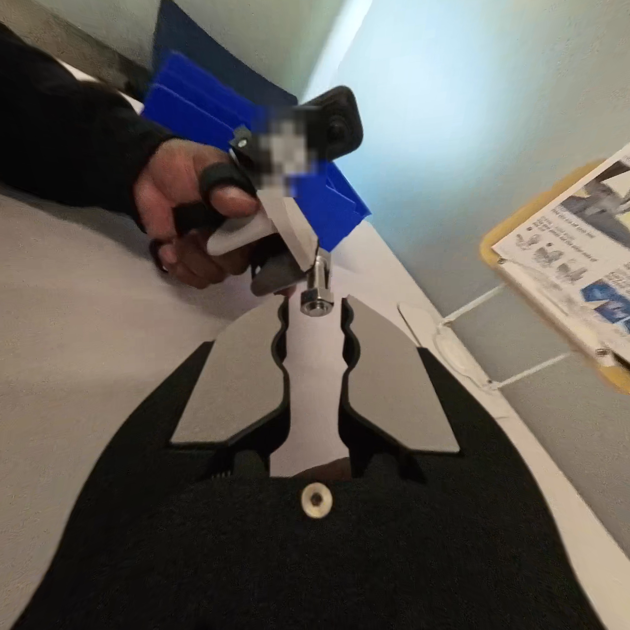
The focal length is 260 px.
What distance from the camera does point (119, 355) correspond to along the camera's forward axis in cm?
16.7

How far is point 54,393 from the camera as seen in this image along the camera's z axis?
0.138 meters

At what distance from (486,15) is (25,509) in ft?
3.499

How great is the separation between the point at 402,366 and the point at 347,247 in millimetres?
484

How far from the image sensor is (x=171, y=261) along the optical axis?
0.200 m

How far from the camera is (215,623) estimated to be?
0.036 metres

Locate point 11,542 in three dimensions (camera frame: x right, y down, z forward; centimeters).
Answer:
(-11.7, 8.8, 10.2)

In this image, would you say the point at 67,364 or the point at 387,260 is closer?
the point at 67,364

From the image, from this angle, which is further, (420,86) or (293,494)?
(420,86)

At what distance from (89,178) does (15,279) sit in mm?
94

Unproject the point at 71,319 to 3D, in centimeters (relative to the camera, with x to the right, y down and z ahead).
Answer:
(-15.2, 0.3, 16.5)

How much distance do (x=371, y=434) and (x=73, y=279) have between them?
22.2 centimetres

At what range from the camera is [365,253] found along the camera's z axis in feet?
1.895

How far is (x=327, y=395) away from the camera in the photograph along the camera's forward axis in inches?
9.66

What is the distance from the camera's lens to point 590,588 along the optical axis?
27.7cm

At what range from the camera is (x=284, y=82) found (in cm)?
109.4

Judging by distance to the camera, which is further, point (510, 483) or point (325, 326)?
point (325, 326)

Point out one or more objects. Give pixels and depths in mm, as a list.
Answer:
- yellow board (488, 243): 488 mm
- hex nut (317, 302): 132 mm
